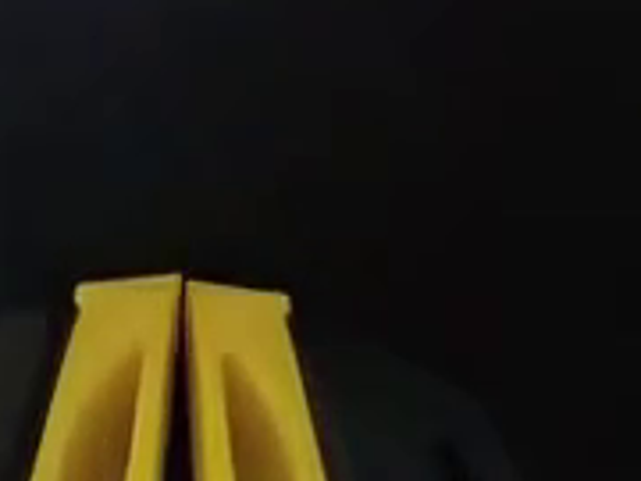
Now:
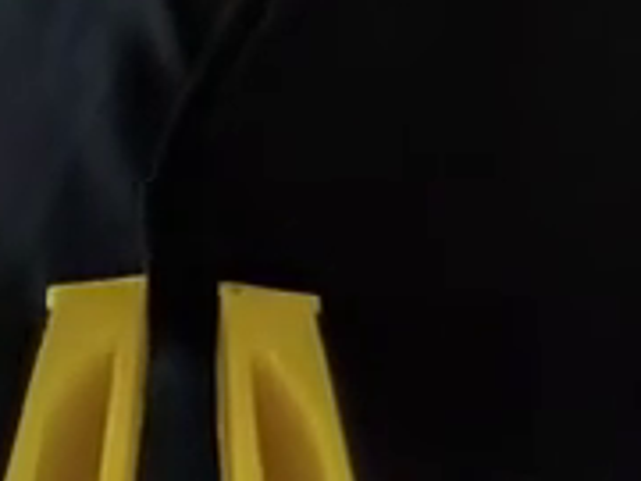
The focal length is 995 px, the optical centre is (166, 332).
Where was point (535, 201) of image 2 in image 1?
out of view
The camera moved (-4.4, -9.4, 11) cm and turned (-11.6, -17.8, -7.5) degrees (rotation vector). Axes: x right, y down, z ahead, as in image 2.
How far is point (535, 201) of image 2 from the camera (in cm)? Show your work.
Match in image 1: out of view, so can't triangulate
Depth by eye ≈ 13.4 cm
